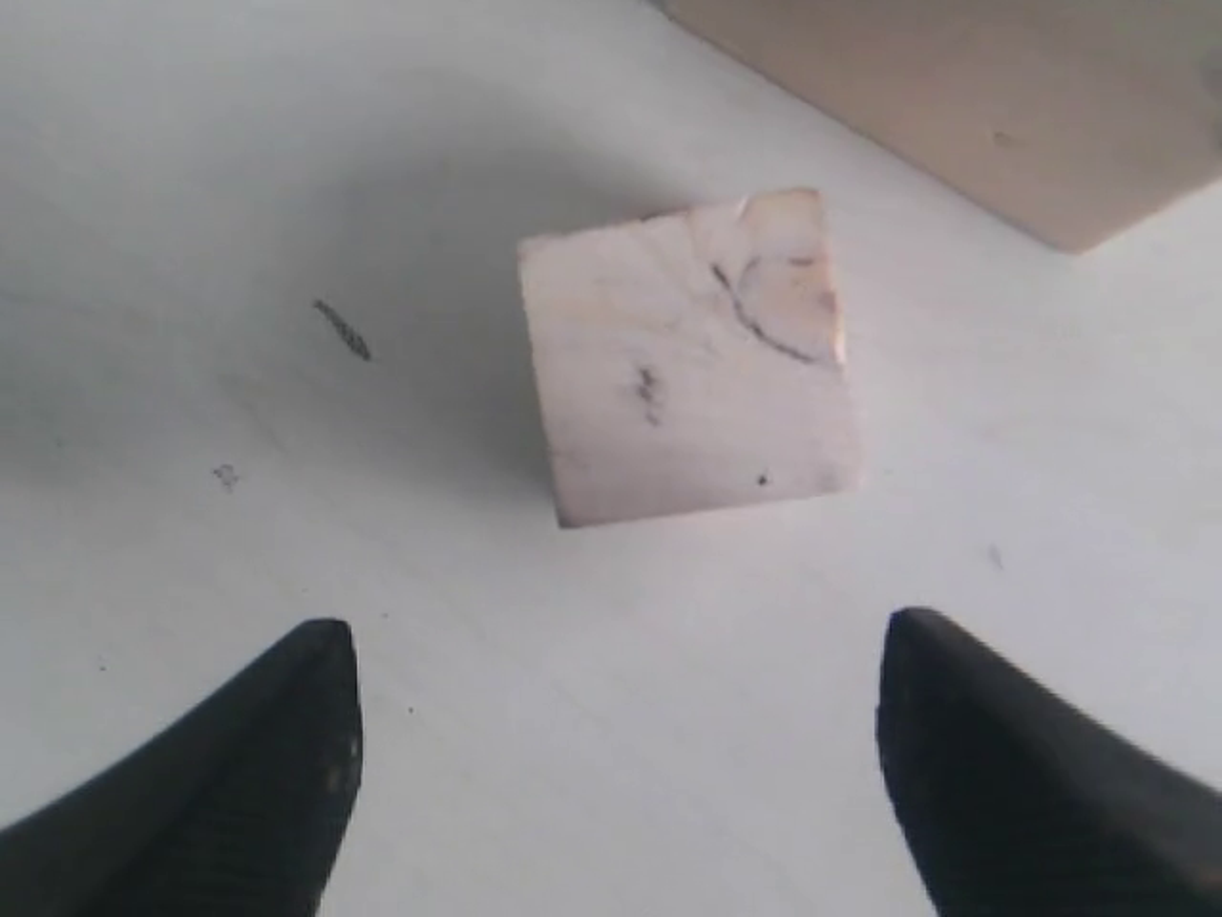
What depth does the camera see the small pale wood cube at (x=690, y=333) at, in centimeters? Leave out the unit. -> 12.1
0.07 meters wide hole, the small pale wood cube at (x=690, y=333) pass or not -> yes
